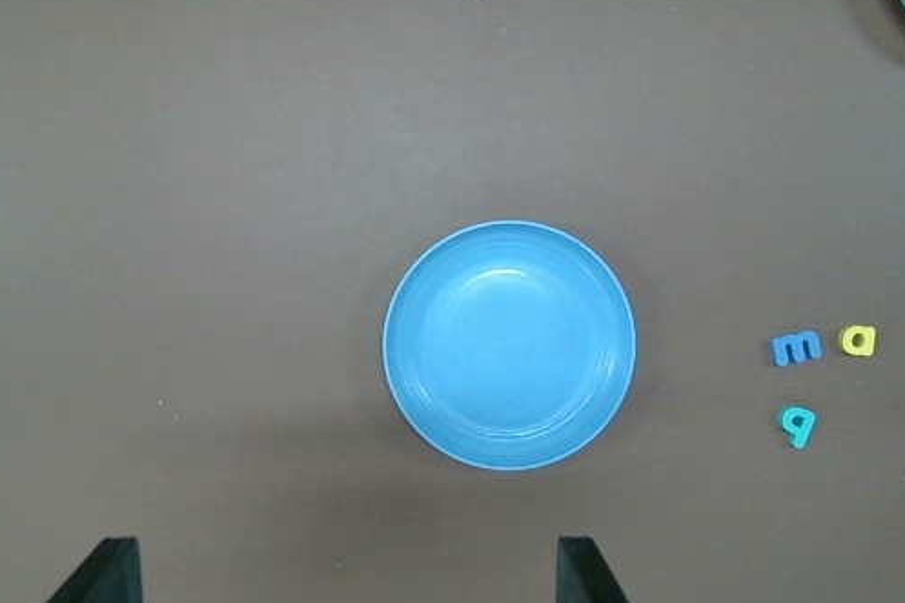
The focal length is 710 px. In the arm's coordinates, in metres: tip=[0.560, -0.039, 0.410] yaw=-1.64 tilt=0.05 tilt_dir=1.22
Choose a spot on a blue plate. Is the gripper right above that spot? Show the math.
Blue plate: pixel (508, 345)
Going straight down, the gripper lands at: (408, 327)
Error right in the picture ≈ 0.080 m
Error up in the picture ≈ -0.016 m
Picture right, in the arm's axes = (cos(yaw), sin(yaw)) = (cos(-1.64), sin(-1.64)) = (-0.069, -0.998)
Picture up, in the arm's axes = (-sin(yaw), cos(yaw)) = (0.998, -0.069)
Move = error right × picture right + error up × picture up = 0.080 × (-0.069, -0.998) + (-0.016) × (0.998, -0.069) = (-0.021, -0.079) m
New position = tip + move = (0.560, -0.039) + (-0.021, -0.079) = (0.539, -0.118) m
Distance to move = √((-0.021)² + (-0.079)²) = 0.082 m
Lined up (within 0.02 m)? 0.082 ≥ 0.02, so no
